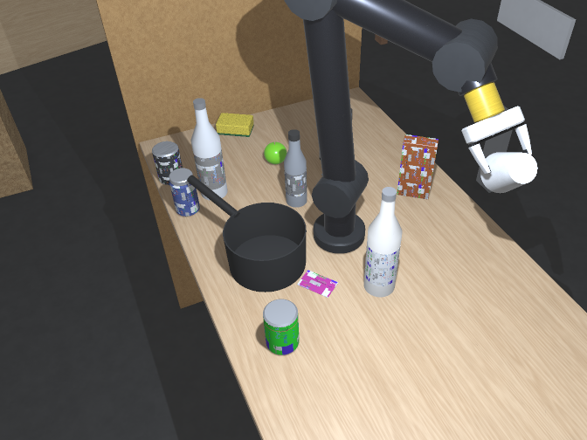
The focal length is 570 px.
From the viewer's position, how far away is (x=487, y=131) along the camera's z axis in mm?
1112

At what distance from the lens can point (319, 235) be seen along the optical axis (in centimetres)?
147.1

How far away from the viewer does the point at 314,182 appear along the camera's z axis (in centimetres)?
167.9

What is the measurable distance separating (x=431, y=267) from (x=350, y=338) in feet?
0.980

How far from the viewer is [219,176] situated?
62.65 inches

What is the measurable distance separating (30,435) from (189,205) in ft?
3.796

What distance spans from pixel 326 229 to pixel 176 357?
111.1cm

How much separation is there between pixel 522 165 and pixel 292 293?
0.604m

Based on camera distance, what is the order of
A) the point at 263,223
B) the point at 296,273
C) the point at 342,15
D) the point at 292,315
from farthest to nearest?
the point at 263,223, the point at 296,273, the point at 292,315, the point at 342,15

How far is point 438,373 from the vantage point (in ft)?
3.958

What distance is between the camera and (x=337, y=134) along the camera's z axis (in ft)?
4.118

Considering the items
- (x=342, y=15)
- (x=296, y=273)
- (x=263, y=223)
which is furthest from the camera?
(x=263, y=223)

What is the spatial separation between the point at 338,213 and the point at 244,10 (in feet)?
2.475

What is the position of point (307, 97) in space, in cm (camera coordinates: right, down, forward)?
(4.8, -43.5, 202.8)

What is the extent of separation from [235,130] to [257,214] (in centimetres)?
47.6

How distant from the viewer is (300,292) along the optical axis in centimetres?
138.2

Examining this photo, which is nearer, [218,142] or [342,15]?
[342,15]

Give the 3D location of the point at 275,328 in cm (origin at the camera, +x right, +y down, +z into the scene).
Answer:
(-3.7, 22.5, 118.6)

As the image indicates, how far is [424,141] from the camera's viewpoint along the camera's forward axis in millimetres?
1501

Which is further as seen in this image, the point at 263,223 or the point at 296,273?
the point at 263,223

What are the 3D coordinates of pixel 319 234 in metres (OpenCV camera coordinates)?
(0.067, 0.037, 1.474)

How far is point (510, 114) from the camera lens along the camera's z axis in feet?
3.661
